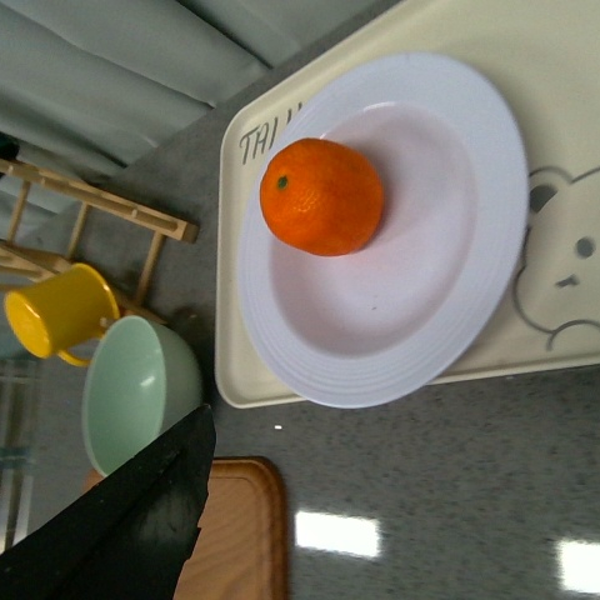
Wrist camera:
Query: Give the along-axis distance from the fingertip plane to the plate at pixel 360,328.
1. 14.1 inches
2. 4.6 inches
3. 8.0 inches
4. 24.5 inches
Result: 3. 8.0 inches
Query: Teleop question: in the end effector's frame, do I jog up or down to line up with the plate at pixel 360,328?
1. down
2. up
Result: 1. down
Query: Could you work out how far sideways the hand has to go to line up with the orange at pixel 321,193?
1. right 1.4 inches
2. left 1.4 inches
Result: 2. left 1.4 inches
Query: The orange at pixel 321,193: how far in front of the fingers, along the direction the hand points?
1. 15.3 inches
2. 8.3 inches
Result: 2. 8.3 inches
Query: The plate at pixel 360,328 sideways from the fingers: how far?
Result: left 0.5 inches
